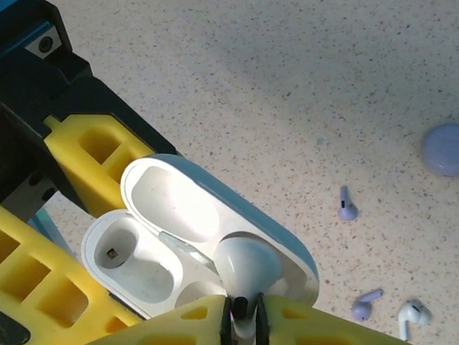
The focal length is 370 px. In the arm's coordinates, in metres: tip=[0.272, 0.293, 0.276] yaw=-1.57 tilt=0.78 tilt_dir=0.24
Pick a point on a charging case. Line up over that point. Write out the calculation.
Charging case: pixel (148, 258)
Where the gripper would land: (243, 313)
Gap right in the image ≈ -0.030 m
Gap up in the image ≈ 0.014 m
Image right, in the arm's axes = (cos(yaw), sin(yaw)) = (cos(-1.57), sin(-1.57)) = (0.001, -1.000)
Image up, in the arm's axes = (-sin(yaw), cos(yaw)) = (1.000, 0.001)
Move = gap right * image right + gap up * image up = -0.030 * (0.001, -1.000) + 0.014 * (1.000, 0.001) = (0.014, 0.030) m
Target = tip + move = (0.272, 0.293) + (0.014, 0.030) = (0.286, 0.323) m
Distance to move = sqrt(0.014^2 + 0.030^2) = 0.033 m
Already lined up (within 0.02 m)? 0.033 >= 0.02, so no
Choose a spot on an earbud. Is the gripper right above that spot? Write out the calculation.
Earbud: pixel (246, 267)
Where the gripper would land: (243, 313)
Gap right in the image ≈ 0.001 m
Gap up in the image ≈ 0.011 m
Image right, in the arm's axes = (cos(yaw), sin(yaw)) = (cos(-1.57), sin(-1.57)) = (0.001, -1.000)
Image up, in the arm's axes = (-sin(yaw), cos(yaw)) = (1.000, 0.001)
Move = gap right * image right + gap up * image up = 0.001 * (0.001, -1.000) + 0.011 * (1.000, 0.001) = (0.011, -0.001) m
Target = tip + move = (0.272, 0.293) + (0.011, -0.001) = (0.283, 0.292) m
Distance to move = sqrt(0.011^2 + (-0.001)^2) = 0.011 m
Lined up (within 0.02 m)? 0.011 < 0.02, so yes
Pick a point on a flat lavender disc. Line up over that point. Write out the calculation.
Flat lavender disc: pixel (451, 148)
Where the gripper would land: (243, 313)
Gap right in the image ≈ 0.134 m
Gap up in the image ≈ 0.122 m
Image right, in the arm's axes = (cos(yaw), sin(yaw)) = (cos(-1.57), sin(-1.57)) = (0.001, -1.000)
Image up, in the arm's axes = (-sin(yaw), cos(yaw)) = (1.000, 0.001)
Move = gap right * image right + gap up * image up = 0.134 * (0.001, -1.000) + 0.122 * (1.000, 0.001) = (0.122, -0.134) m
Target = tip + move = (0.272, 0.293) + (0.122, -0.134) = (0.394, 0.159) m
Distance to move = sqrt(0.122^2 + (-0.134)^2) = 0.181 m
Already lined up (within 0.02 m)? 0.181 >= 0.02, so no
